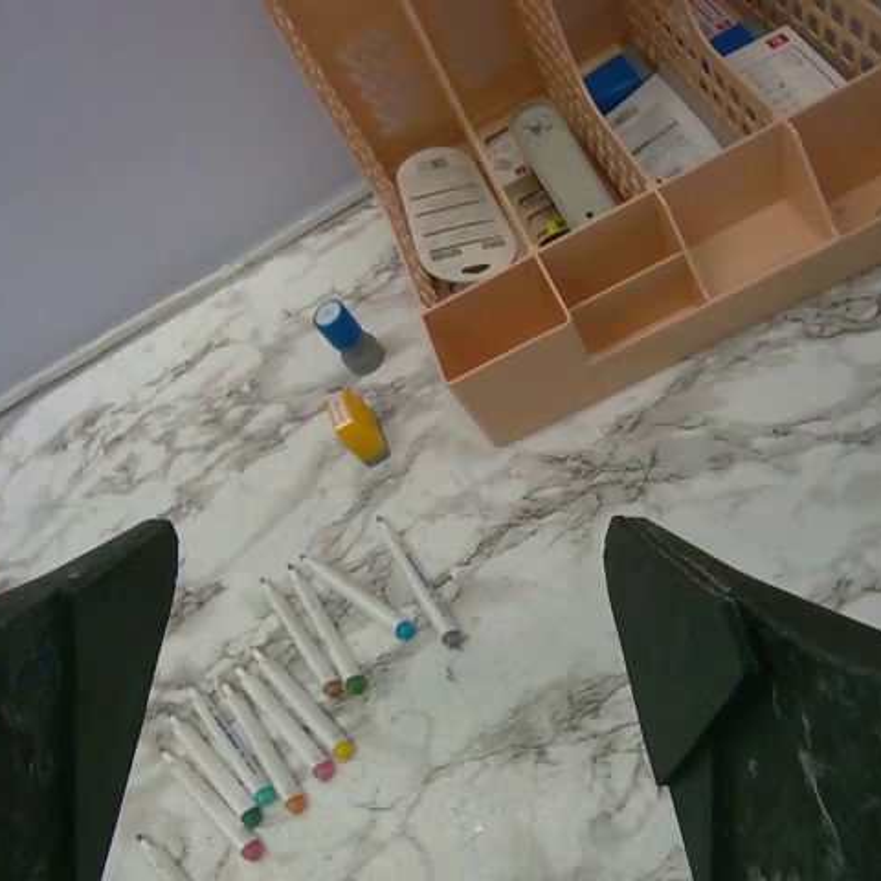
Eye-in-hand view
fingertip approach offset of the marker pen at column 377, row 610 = 138 millimeters.
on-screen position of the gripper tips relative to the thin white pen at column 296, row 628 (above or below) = Above.
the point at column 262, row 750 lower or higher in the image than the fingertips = Lower.
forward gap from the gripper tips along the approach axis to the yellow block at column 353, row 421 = 255 millimeters.
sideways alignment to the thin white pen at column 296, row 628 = 79 millimeters to the left.
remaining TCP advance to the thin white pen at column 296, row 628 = 139 millimeters.
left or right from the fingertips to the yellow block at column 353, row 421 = Left.
